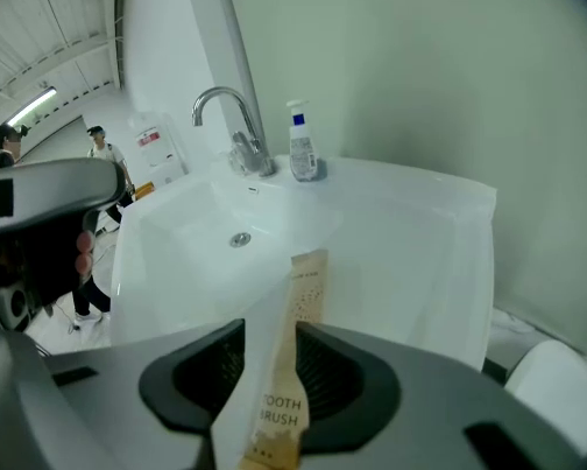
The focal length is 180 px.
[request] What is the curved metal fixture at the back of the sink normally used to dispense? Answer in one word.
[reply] Water
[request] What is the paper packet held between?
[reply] The gripper's black jaws
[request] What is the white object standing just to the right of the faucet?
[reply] A pump bottle
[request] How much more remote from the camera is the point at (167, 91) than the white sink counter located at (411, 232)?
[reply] approx. 0.553 m
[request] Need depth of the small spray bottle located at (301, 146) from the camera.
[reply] approx. 0.329 m
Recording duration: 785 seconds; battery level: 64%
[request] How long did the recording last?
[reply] The recording lasted 785 seconds.
